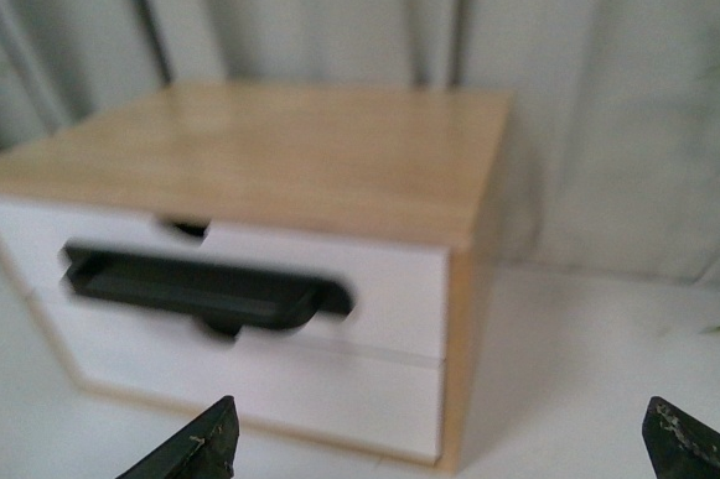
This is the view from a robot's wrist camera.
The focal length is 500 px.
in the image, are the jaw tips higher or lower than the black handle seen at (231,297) lower
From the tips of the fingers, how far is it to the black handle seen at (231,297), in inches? 8.1
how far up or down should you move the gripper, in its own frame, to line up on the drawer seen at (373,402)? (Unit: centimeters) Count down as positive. 16.0
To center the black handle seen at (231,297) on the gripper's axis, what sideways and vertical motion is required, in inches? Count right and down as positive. (-3.9, 2.7)
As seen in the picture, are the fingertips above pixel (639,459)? yes
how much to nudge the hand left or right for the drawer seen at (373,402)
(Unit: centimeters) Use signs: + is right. -1.9
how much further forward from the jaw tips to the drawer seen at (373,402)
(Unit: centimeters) 17.9
